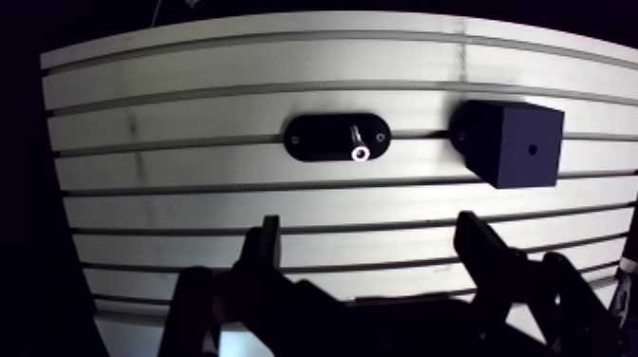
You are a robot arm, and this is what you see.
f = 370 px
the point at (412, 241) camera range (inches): 15.5
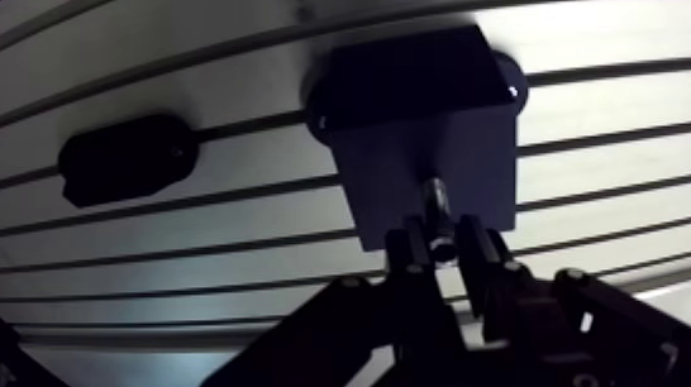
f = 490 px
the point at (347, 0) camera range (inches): 8.5
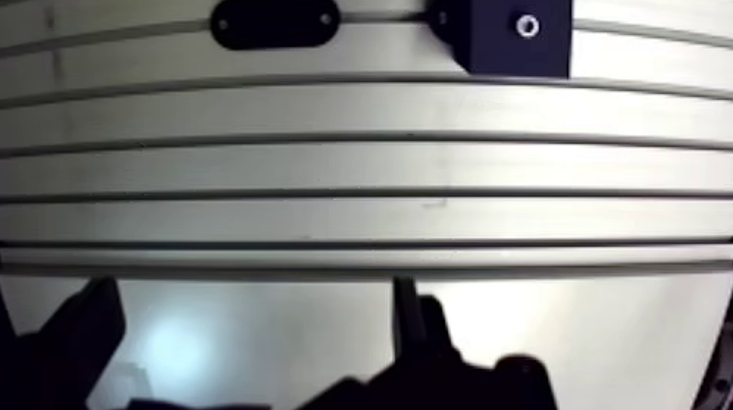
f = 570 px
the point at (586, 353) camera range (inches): 21.2
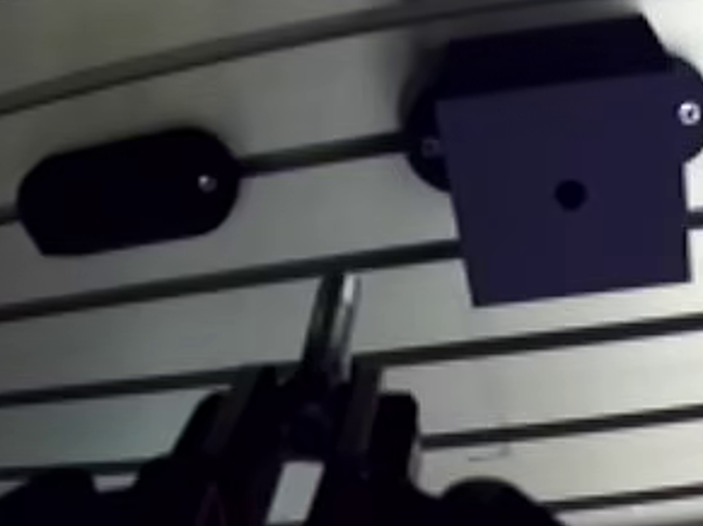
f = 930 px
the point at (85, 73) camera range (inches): 14.8
